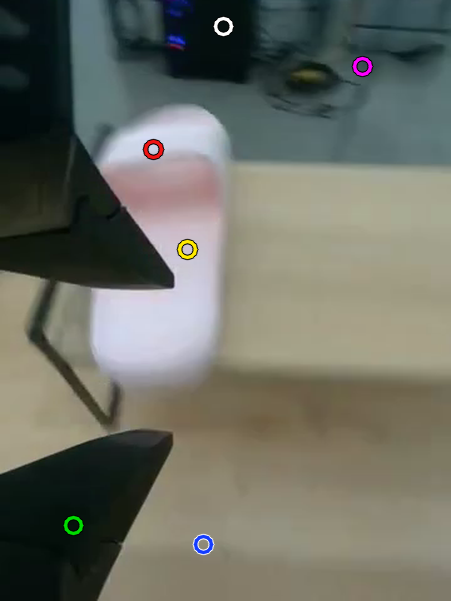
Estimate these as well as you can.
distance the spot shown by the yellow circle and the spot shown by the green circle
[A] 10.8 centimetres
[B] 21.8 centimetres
[B]
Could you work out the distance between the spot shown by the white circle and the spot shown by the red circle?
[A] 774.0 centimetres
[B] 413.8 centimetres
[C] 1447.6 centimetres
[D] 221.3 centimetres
[D]
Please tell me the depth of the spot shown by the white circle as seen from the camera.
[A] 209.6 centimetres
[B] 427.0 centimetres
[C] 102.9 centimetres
[A]
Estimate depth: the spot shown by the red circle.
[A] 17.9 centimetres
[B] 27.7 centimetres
[B]
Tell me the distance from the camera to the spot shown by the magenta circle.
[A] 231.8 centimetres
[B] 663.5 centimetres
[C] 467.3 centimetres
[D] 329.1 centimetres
[A]
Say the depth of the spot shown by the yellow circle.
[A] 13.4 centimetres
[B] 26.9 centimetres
[B]
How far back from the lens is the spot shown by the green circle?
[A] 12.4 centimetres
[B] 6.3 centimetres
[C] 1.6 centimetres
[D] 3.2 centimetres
[B]
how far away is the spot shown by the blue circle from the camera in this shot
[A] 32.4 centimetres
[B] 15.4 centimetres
[A]
